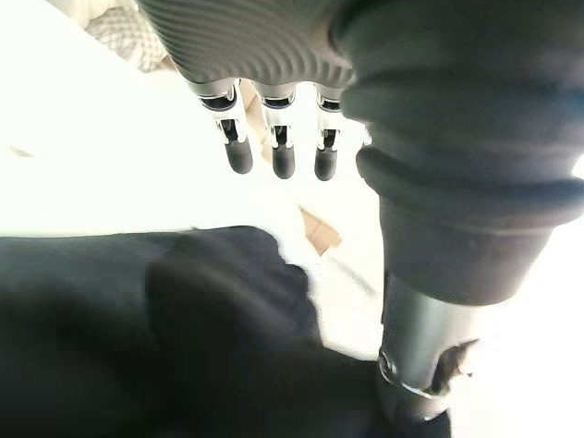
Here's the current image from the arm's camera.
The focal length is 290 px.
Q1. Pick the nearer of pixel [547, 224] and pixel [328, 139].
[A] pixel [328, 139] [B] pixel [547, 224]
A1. B

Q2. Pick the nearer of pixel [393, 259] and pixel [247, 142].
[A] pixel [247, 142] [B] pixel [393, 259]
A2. B

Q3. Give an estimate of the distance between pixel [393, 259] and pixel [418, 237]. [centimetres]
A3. 0.9 centimetres

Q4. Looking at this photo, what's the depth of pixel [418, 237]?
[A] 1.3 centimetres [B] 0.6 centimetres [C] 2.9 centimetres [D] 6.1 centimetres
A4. D

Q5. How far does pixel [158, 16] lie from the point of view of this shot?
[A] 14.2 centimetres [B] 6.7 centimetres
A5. B

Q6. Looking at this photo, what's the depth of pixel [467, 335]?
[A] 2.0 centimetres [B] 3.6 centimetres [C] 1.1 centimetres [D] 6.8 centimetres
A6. D

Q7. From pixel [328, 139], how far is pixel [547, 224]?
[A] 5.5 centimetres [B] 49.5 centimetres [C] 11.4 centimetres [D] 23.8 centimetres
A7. C

